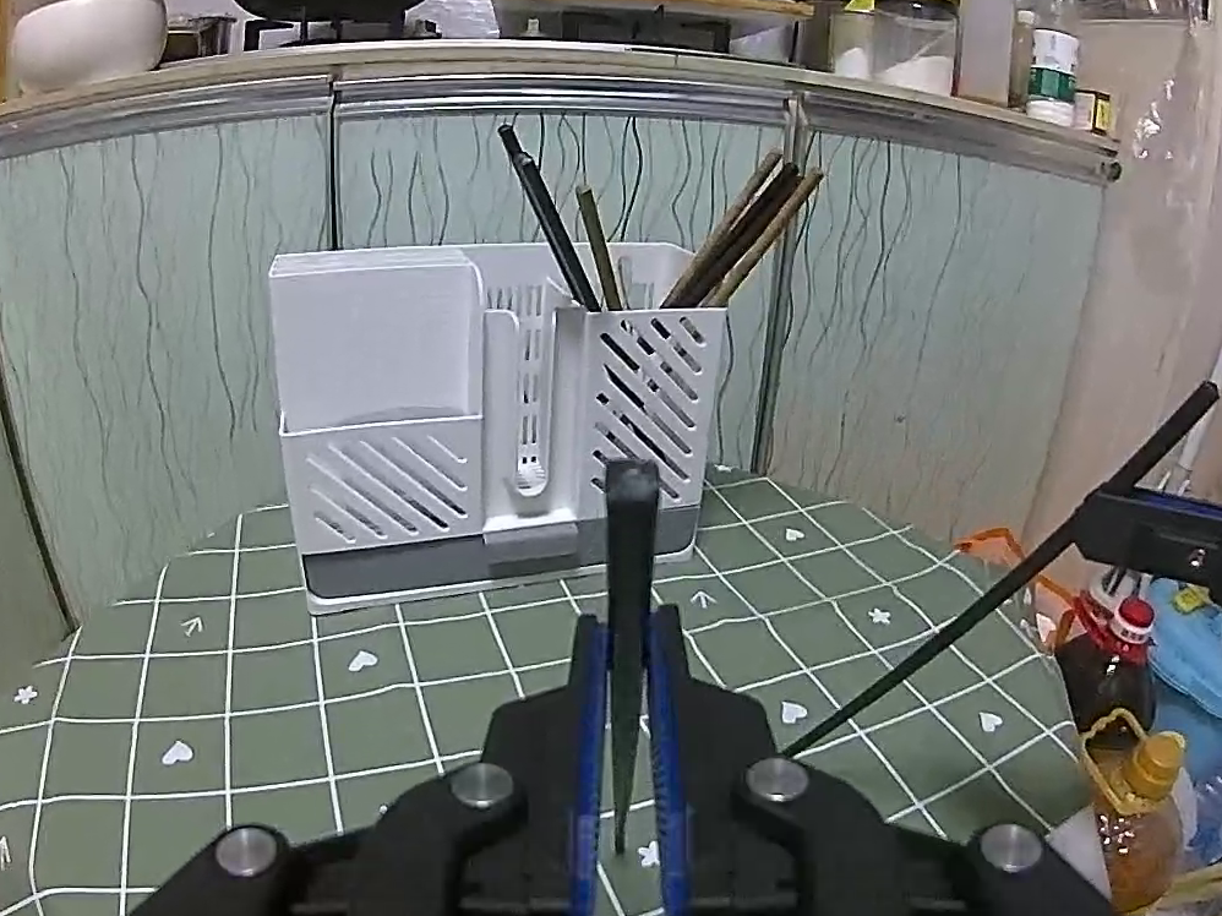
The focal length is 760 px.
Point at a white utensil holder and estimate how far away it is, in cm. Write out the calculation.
Location: (412, 505)
Edge pixels: (282, 444), (720, 377)
Apparent size = sqrt((720 - 282)^2 + (444 - 377)^2) = 443 px
Real size: about 23.7 cm
Depth = focal length * real size / apparent size = 760 * 23.7 / 443 = 40.7 cm
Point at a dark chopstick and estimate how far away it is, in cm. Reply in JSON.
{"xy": [595, 240], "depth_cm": 33.7}
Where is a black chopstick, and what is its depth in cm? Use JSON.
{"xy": [521, 163], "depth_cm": 31.2}
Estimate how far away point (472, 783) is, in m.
0.079
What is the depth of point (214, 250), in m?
0.657
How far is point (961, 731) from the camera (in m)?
0.340
